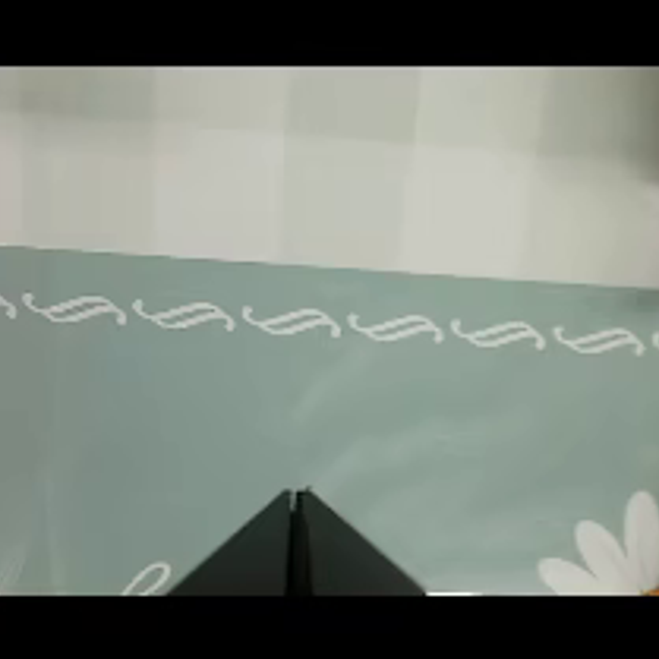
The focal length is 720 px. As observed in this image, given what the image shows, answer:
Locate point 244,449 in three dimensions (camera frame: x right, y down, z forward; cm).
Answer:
(-2.9, 4.1, 24.1)

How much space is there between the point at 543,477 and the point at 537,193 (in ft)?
0.324

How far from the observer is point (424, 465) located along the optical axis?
0.251m

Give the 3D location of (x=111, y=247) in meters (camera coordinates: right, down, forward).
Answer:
(-0.066, -0.025, 0.218)

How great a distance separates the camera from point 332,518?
171mm

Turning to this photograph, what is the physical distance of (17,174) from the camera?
20.9cm

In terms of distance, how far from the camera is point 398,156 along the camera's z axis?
0.731ft

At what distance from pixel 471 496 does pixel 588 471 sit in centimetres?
4.2

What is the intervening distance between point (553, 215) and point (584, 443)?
81 mm

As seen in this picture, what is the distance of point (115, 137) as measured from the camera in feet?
0.691

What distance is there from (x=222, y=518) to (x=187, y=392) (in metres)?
0.048

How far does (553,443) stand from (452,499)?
0.040m

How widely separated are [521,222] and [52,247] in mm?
145

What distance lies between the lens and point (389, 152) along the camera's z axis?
22.2 cm

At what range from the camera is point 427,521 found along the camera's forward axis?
0.846 feet

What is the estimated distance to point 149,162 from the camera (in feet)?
0.701

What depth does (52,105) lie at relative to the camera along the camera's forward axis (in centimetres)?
20.6

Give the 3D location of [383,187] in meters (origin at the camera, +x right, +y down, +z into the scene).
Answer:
(0.016, -0.043, 0.224)
